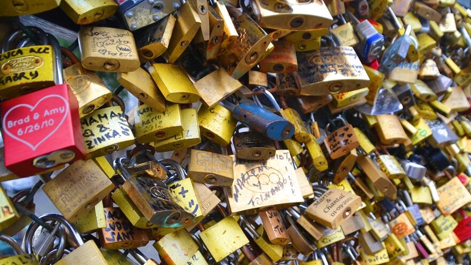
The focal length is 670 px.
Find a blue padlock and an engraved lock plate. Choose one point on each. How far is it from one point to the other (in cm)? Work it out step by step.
Blue padlock: at (263, 117), depth ≈ 55.7 cm
Engraved lock plate: at (264, 184), depth ≈ 58.5 cm
Offset in the image plane ≈ 5.6 cm
Depth offset = 58.5 − 55.7 = 2.8 cm
Straight-line distance = √(offset in the image plane² + depth offset²) = √(5.6² + 2.8²) = 6.3 cm
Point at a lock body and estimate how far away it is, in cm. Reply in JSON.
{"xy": [109, 50], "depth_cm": 48.5}
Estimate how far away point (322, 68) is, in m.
0.629
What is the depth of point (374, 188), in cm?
74.2
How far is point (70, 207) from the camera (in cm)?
46.4
